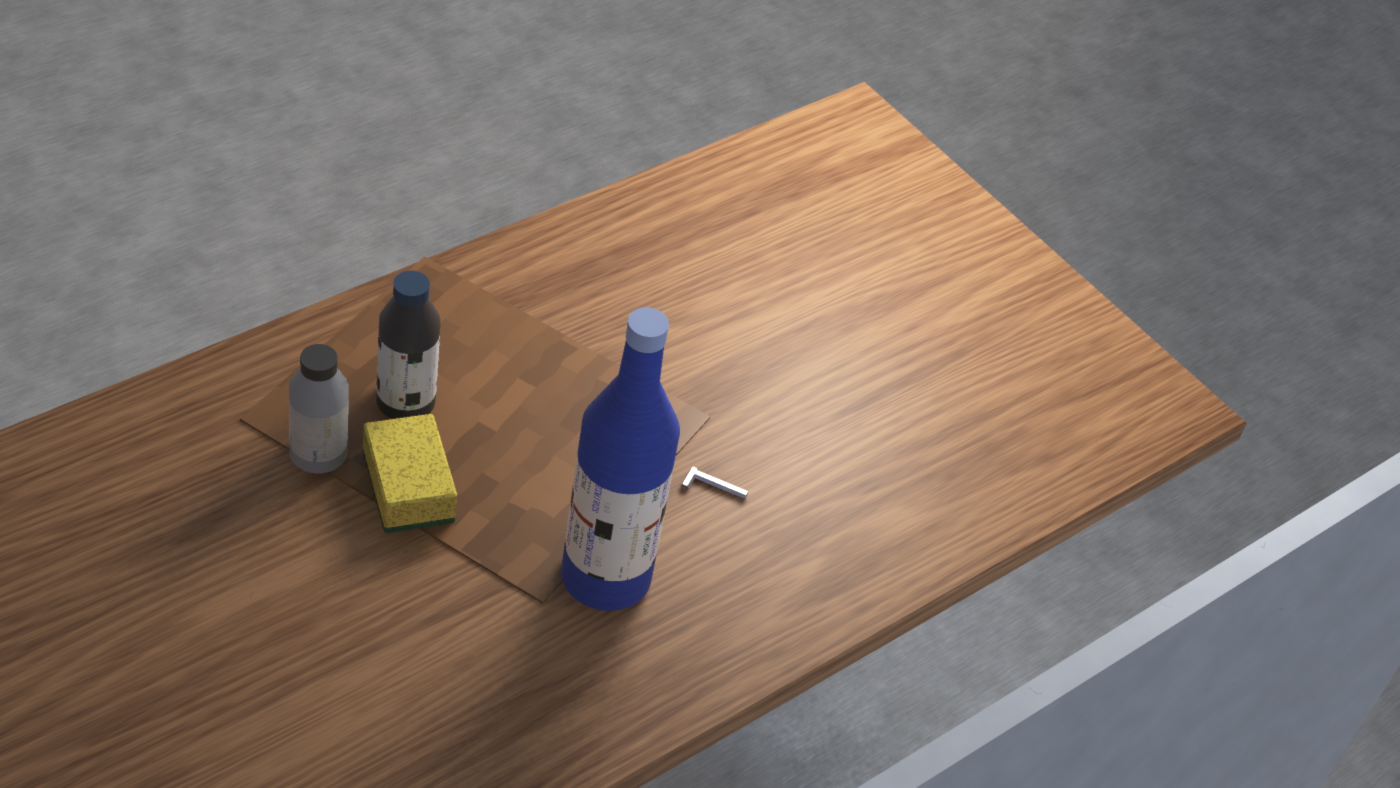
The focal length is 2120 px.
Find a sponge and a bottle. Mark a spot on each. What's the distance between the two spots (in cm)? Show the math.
Sponge: pixel (409, 473), depth ≈ 176.0 cm
Bottle: pixel (408, 349), depth ≈ 178.1 cm
Offset in the image plane ≈ 10.3 cm
Depth offset = 178.1 - 176.0 = 2.1 cm
Distance = √(offset in the image plane² + depth offset²) = √(10.3² + 2.1²) = 10.5 cm
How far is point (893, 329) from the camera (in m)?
2.011
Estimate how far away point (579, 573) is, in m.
1.718
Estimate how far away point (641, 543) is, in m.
1.684
